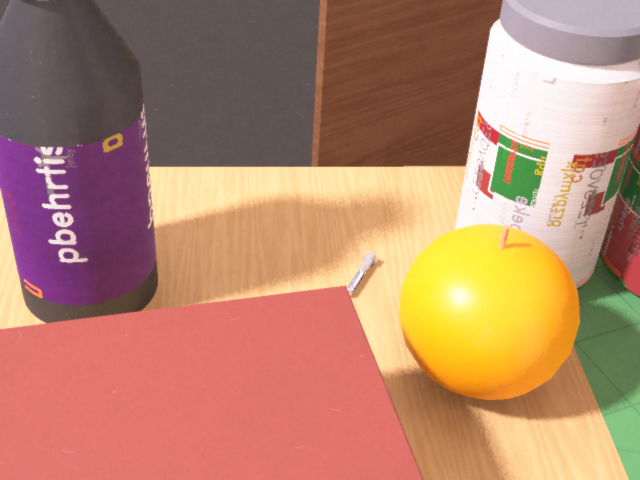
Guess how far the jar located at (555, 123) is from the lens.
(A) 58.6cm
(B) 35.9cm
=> (B) 35.9cm
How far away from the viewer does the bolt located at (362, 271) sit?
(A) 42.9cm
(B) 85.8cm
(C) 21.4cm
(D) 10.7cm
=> (A) 42.9cm
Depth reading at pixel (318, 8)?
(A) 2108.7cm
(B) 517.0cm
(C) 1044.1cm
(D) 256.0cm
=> (D) 256.0cm
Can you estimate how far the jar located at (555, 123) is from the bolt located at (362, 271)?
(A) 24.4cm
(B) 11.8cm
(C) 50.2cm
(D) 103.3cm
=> (B) 11.8cm
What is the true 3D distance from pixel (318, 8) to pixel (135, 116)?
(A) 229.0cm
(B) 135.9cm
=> (A) 229.0cm
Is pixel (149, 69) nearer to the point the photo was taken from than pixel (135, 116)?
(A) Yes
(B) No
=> (B) No
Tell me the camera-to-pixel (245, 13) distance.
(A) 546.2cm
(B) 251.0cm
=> (B) 251.0cm
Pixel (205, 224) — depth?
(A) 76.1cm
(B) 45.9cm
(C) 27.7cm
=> (B) 45.9cm
